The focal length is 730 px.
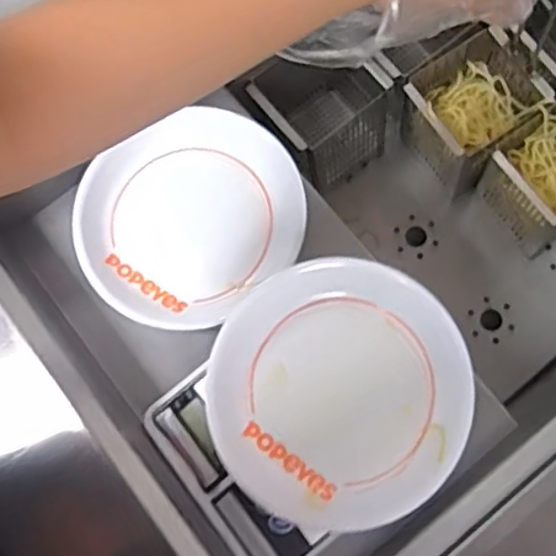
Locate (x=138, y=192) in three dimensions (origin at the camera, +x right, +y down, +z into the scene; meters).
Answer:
(-0.110, -0.068, 0.580)

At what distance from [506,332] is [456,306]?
5.3 centimetres

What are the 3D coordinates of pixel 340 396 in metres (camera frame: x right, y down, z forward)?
(0.044, 0.083, 0.513)

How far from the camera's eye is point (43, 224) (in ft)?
1.94

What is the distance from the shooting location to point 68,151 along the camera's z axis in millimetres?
352

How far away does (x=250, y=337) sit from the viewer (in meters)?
0.51

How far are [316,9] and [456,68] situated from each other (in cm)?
34.5

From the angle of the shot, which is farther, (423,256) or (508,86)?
(423,256)

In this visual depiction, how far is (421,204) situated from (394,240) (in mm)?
45

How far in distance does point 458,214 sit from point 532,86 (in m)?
0.15

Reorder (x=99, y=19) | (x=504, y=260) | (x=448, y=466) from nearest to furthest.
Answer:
(x=99, y=19)
(x=448, y=466)
(x=504, y=260)

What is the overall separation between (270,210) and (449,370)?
7.33 inches

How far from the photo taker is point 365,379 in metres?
0.51

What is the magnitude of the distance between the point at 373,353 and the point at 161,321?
0.515 ft

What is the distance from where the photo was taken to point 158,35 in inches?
13.14

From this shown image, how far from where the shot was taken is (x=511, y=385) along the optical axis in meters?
0.67

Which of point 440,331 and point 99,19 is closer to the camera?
point 99,19

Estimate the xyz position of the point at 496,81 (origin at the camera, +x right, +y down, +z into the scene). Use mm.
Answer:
(203, -183, 660)

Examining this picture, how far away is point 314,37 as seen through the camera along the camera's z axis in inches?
16.41

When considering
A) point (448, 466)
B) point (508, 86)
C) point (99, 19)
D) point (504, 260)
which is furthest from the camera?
point (504, 260)

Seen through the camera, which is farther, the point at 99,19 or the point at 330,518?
the point at 330,518

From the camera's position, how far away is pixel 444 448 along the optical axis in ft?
1.56

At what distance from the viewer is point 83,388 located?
520mm
